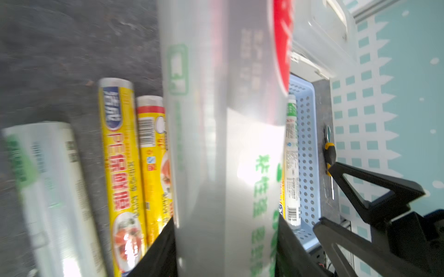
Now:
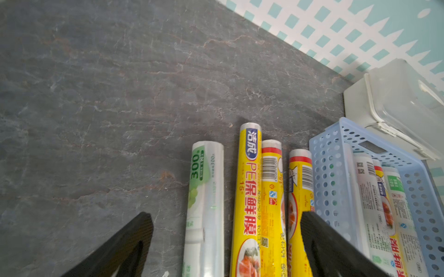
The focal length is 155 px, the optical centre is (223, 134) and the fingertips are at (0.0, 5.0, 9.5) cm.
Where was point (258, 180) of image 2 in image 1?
[128, 151]
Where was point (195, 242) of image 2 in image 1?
[38, 247]
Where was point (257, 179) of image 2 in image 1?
[124, 151]
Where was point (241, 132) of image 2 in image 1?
[98, 93]
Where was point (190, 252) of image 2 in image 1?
[37, 256]
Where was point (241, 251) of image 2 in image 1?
[115, 226]
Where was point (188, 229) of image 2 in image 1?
[28, 236]
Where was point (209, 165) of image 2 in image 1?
[32, 158]
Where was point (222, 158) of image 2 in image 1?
[64, 140]
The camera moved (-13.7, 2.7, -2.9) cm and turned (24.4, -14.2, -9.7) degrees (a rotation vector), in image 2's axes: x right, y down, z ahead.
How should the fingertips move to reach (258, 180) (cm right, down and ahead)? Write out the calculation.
In image 1: (128, 151)
Lens distortion: small
Corrected for the turn = (128, 151) rotated by (-24.4, 14.2, 9.7) degrees = (160, 205)
Parallax in x = 160 - 258 = -98 px
Pixels from centre = 160 - 223 = -63 px
Depth = (focal length * move right - pixels from centre * move ahead) / parallax = (155 * (-13.7) - (-63) * (-2.9)) / (-98) = (-2123.5 - 182.7) / (-98) = -2306.2 / (-98) = 23.5 cm
Right of the camera ≈ 5.3 cm
Down from the camera ≈ 6.5 cm
From the fingertips = (right, down, depth) - fingertips = (5.3, 6.5, 23.5) - (0.0, 5.0, 9.5) = (5.3, 1.5, 14.0) cm
If I closed now, would that point be between the fingertips? no
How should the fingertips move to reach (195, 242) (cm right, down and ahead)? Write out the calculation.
In image 1: (38, 247)
Lens distortion: small
Corrected for the turn = (38, 247) rotated by (-24.4, 14.2, 9.7) degrees = (39, 293)
Parallax in x = 39 - 195 = -156 px
Pixels from centre = 39 - 223 = -184 px
Depth = (focal length * move right - pixels from centre * move ahead) / parallax = (155 * (-13.7) - (-184) * (-2.9)) / (-156) = (-2123.5 - 533.6) / (-156) = -2657.1 / (-156) = 17.0 cm
Right of the camera ≈ -3.1 cm
Down from the camera ≈ 11.1 cm
From the fingertips = (right, down, depth) - fingertips = (-3.1, 11.1, 17.0) - (0.0, 5.0, 9.5) = (-3.1, 6.1, 7.5) cm
If I closed now, would that point be between the fingertips? no
